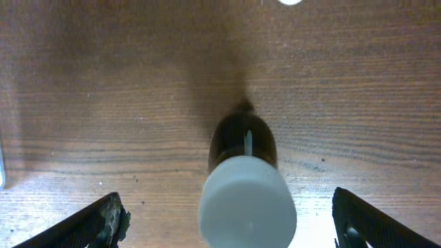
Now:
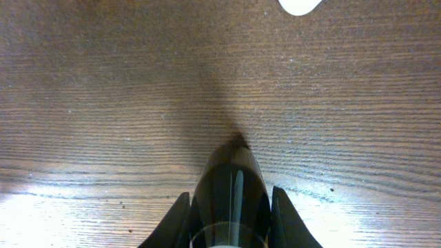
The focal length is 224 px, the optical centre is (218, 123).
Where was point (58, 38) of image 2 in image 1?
[77, 29]
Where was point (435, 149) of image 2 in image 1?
[412, 122]
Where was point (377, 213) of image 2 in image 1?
[363, 180]
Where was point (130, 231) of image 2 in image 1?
[143, 202]
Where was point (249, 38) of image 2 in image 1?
[248, 27]
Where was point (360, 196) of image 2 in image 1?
[347, 165]
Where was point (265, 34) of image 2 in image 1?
[262, 22]
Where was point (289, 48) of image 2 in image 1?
[283, 34]
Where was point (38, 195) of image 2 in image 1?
[59, 172]
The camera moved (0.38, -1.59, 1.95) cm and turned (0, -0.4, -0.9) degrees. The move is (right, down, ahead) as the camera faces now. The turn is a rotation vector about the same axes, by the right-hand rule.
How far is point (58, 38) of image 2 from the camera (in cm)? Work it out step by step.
Match in image 1: (77, 29)
Lens distortion: small
Without the rotation = (77, 29) rotated by (0, 0.4, 0.9) degrees = (81, 27)
Parallax in x = 81 - 58 = 23 px
Pixels from centre = 81 - 218 = -137 px
Depth = (focal length · move right - pixels from centre · move ahead) / parallax = (224 · 0.38 - (-137) · 1.95) / 23 = (85.12 - (-267.15)) / 23 = 352.27 / 23 = 15.3 cm
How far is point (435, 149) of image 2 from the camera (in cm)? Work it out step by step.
Match in image 1: (412, 122)
Lens distortion: small
Without the rotation = (412, 122) rotated by (0, 0.4, 0.9) degrees = (415, 125)
Parallax in y = 125 - 149 = -24 px
Pixels from centre = 125 - 123 = 2 px
Depth = (focal length · move down - pixels from centre · move ahead) / parallax = (224 · (-1.59) - 2 · 1.95) / (-24) = (-356.16 - 3.9) / (-24) = -360.06 / (-24) = 15.0 cm
